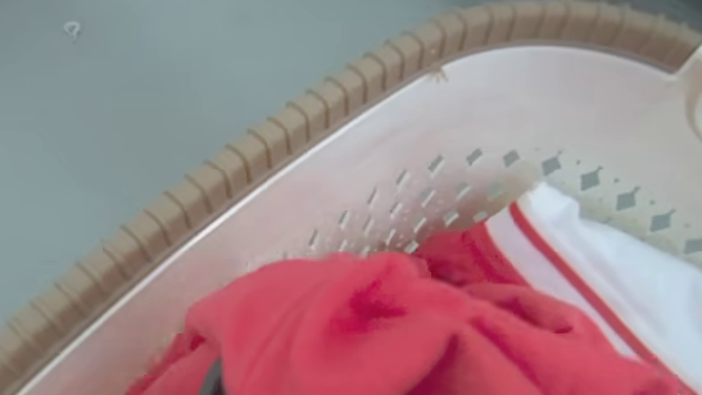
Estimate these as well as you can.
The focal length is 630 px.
The point at (x=679, y=213) lies at roughly 7.9 inches from the camera.
Measured from the camera, the point at (x=9, y=154) sits behind the point at (x=655, y=204) by 4.1 inches.
The picture puts the point at (x=326, y=232) at a depth of 7.4 inches.
Relative to the camera, the point at (x=646, y=182) sits at a depth of 7.9 inches.
The picture puts the point at (x=80, y=318) at a depth of 5.0 inches.
The point at (x=87, y=314) is at a depth of 5.0 inches.
